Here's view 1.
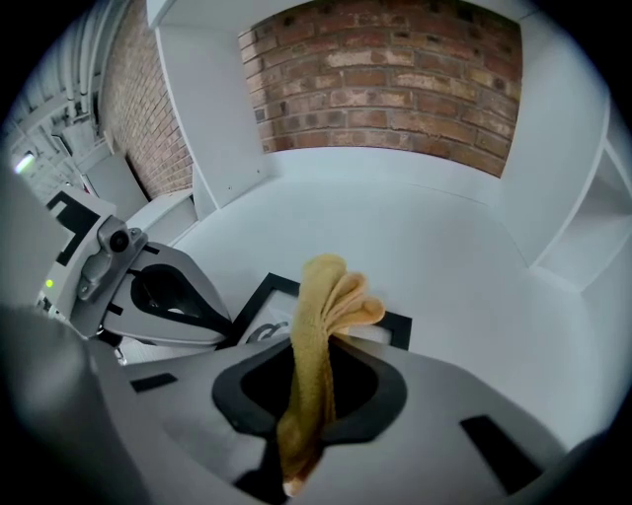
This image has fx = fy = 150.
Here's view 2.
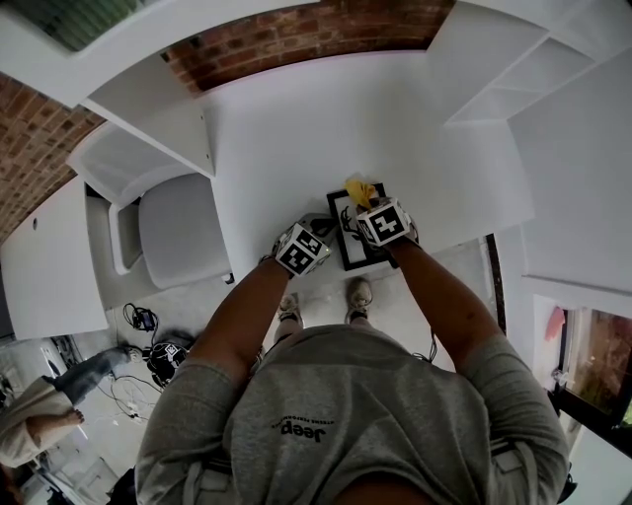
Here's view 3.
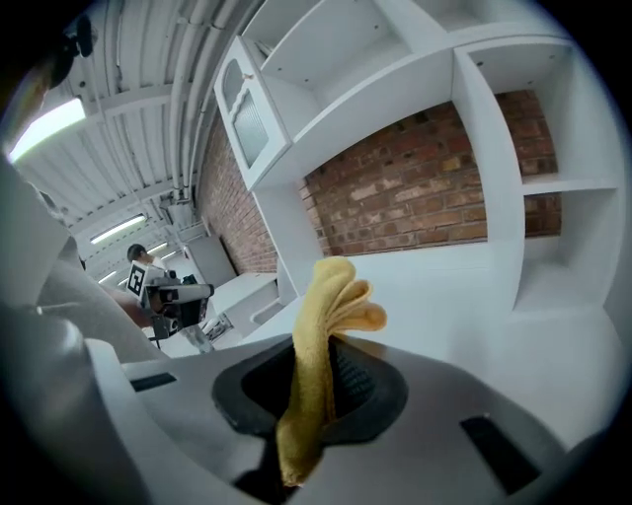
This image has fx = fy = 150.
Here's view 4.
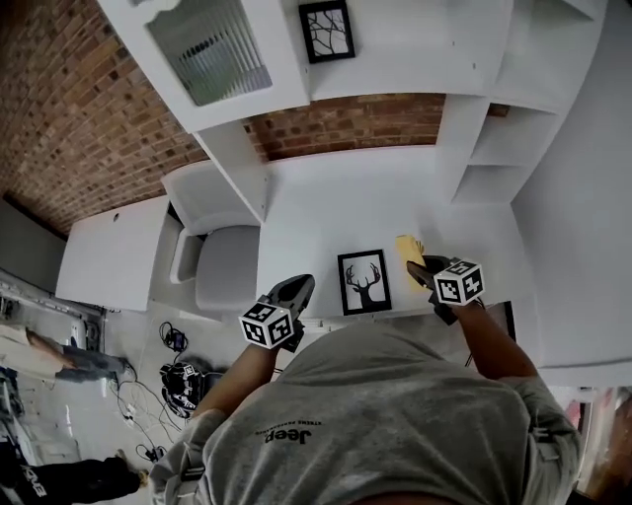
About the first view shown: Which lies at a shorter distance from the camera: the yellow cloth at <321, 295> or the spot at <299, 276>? yellow cloth at <321, 295>
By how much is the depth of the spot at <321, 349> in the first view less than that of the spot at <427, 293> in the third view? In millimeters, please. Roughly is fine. 284
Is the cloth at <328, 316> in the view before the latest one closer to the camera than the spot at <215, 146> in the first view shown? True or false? true
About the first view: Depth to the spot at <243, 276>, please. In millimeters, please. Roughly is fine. 176
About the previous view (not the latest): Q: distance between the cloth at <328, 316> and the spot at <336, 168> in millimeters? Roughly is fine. 669
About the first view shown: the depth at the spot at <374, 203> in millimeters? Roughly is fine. 264
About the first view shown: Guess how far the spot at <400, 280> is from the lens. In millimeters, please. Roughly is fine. 148
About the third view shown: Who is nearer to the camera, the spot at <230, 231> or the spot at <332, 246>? spot at <332, 246>
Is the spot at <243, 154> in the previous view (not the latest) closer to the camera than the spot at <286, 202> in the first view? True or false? false
